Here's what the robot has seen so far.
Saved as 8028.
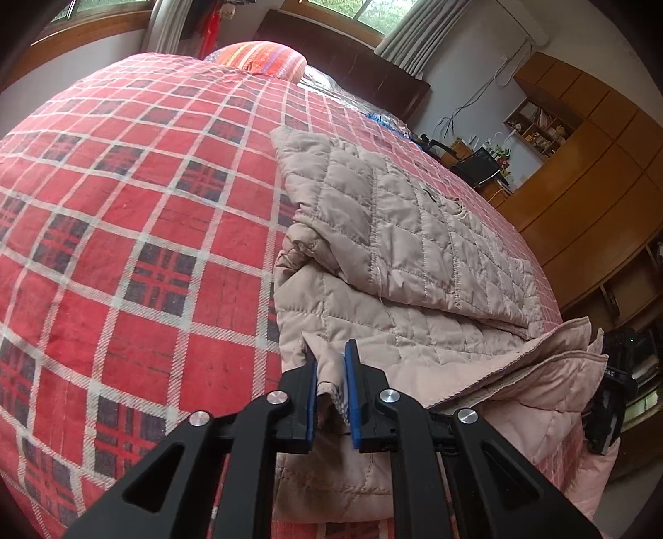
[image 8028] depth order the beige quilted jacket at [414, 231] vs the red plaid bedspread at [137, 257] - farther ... The beige quilted jacket
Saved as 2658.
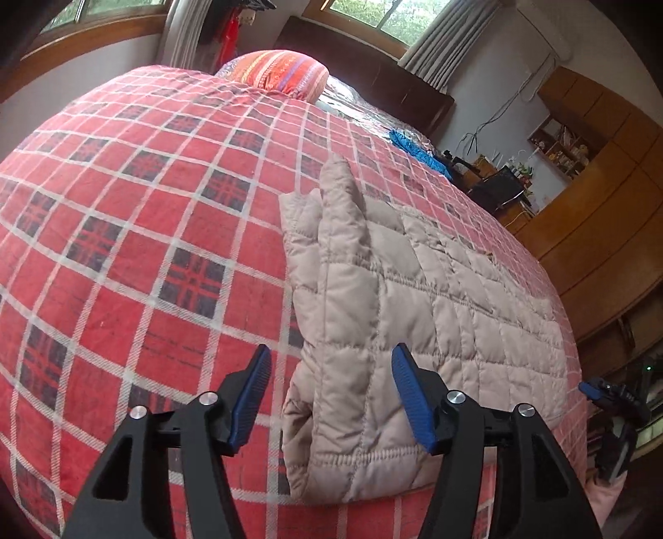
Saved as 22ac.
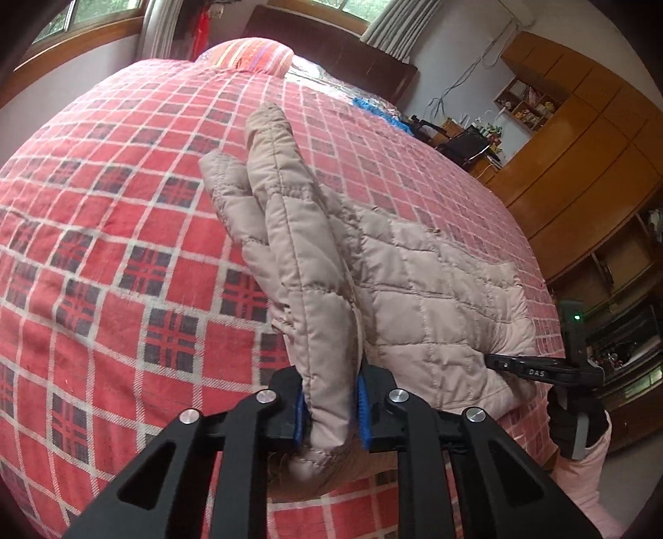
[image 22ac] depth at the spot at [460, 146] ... 181.9 cm
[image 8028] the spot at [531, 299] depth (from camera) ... 31.3 cm
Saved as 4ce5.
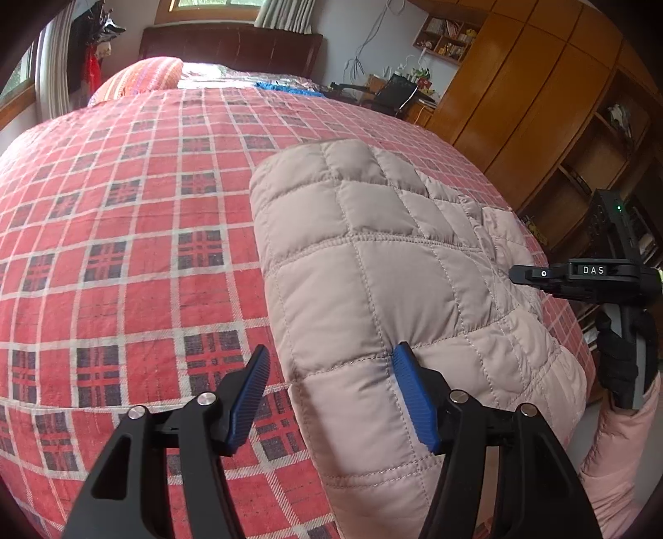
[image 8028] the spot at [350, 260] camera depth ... 15.6 cm
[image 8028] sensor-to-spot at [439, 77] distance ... 165.0 cm
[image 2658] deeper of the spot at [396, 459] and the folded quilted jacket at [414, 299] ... The folded quilted jacket at [414, 299]
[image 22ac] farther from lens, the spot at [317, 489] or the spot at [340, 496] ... The spot at [340, 496]
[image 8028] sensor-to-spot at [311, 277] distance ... 15.0 cm
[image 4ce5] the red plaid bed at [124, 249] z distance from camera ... 14.8 cm
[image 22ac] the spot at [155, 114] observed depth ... 23.4 cm
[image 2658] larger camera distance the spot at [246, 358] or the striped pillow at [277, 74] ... The striped pillow at [277, 74]
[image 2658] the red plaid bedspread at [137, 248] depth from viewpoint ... 12.7 cm
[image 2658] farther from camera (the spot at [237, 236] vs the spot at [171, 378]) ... The spot at [237, 236]
